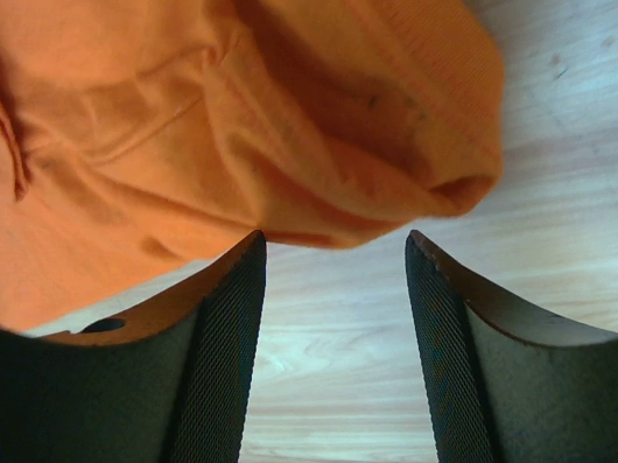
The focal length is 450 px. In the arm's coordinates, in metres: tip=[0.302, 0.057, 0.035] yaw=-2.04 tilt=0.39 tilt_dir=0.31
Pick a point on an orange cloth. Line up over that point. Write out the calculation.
Orange cloth: at (201, 72)
Going straight down, the gripper lands at: (338, 239)
Error right in the picture ≈ -0.046 m
Error up in the picture ≈ 0.049 m
Picture right, in the arm's axes = (cos(yaw), sin(yaw)) = (cos(-2.04), sin(-2.04)) = (-0.452, -0.892)
Picture up, in the arm's axes = (-sin(yaw), cos(yaw)) = (0.892, -0.452)
Move = error right × picture right + error up × picture up = -0.046 × (-0.452, -0.892) + 0.049 × (0.892, -0.452) = (0.065, 0.019) m
New position = tip + move = (0.302, 0.057) + (0.065, 0.019) = (0.367, 0.076) m
Distance to move = √(0.065² + 0.019²) = 0.068 m
Lined up already (within 0.02 m)? 0.068 ≥ 0.02, so no
